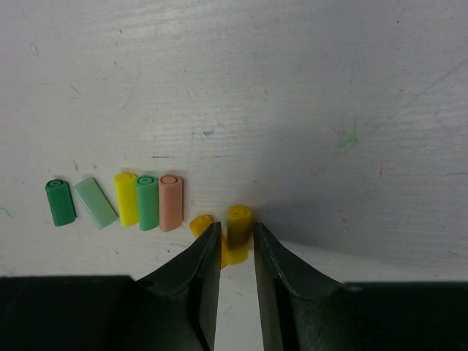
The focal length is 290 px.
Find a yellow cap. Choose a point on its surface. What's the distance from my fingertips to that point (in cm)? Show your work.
Where the fingertips would meet: pixel (237, 214), depth ~ 14.9 cm
Yellow cap: pixel (124, 180), depth ~ 15.6 cm
Forward = object depth - fingertip depth = 15.6 - 14.9 = 0.7 cm
Right of the fingertips ~ -6.1 cm
Down from the fingertips ~ -1.7 cm
Straight-line distance = sqrt(forward**2 + right**2 + down**2) = sqrt(0.7**2 + (-6.1)**2 + (-1.7)**2) = 6.4 cm
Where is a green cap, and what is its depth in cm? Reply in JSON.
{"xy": [57, 188], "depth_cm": 17.9}
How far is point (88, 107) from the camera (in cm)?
15.0
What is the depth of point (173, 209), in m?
0.15
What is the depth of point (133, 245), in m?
0.19
